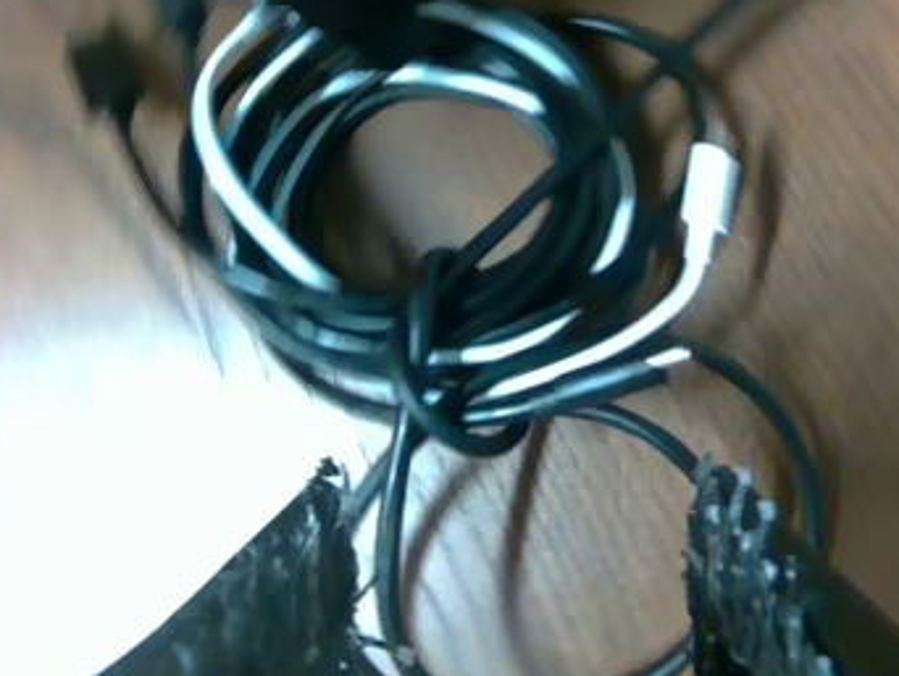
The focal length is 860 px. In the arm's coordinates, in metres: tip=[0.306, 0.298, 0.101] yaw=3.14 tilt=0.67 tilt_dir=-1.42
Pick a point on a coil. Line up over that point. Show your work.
Coil: pixel (435, 224)
Where the gripper would land: (562, 497)
Error right in the picture ≈ -0.032 m
Error up in the picture ≈ 0.067 m
Picture right, in the arm's axes = (cos(yaw), sin(yaw)) = (cos(3.14), sin(3.14)) = (-1.000, 0.002)
Picture up, in the arm's axes = (-sin(yaw), cos(yaw)) = (-0.002, -1.000)
Move = error right × picture right + error up × picture up = -0.032 × (-1.000, 0.002) + 0.067 × (-0.002, -1.000) = (0.032, -0.067) m
New position = tip + move = (0.306, 0.298) + (0.032, -0.067) = (0.338, 0.231) m
Length of the move = √(0.032² + (-0.067)²) = 0.074 m
Already lined up (within 0.02 m)? 0.074 ≥ 0.02, so no
